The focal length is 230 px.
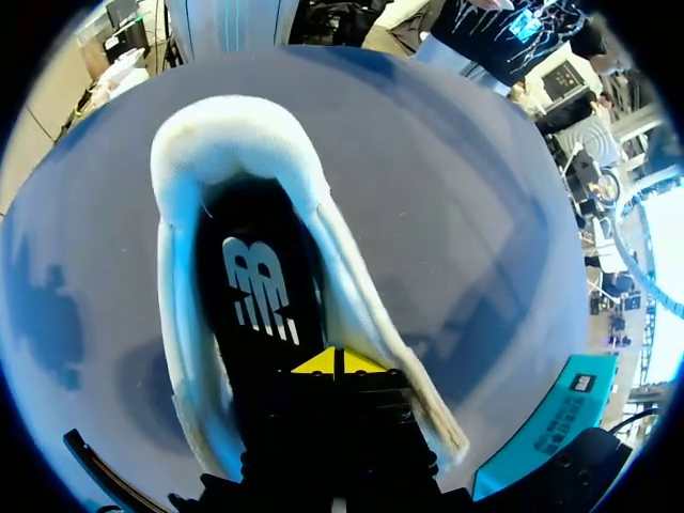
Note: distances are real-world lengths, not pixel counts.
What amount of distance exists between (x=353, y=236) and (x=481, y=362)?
0.615 ft

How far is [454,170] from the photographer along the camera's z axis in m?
0.22

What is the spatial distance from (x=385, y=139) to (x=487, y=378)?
278mm

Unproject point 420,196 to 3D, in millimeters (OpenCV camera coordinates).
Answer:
(74, -61, 195)

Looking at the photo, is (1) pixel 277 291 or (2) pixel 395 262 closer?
(1) pixel 277 291

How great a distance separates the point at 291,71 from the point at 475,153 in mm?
252

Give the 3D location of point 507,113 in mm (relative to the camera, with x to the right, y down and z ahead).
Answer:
(375, -333, 319)

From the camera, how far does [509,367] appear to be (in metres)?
0.20

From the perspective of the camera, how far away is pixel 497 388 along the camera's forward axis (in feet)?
0.62

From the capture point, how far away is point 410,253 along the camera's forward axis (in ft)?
0.59

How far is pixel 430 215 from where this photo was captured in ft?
0.64

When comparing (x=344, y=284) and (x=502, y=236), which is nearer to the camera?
(x=344, y=284)

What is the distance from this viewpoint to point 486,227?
0.21 meters

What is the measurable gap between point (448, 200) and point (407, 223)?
0.205 ft

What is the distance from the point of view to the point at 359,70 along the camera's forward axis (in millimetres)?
212

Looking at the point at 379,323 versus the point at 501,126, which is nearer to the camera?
the point at 379,323

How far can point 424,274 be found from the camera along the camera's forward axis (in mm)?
182

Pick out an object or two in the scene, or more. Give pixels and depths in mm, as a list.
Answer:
- dark insole (255, 293): 109 mm
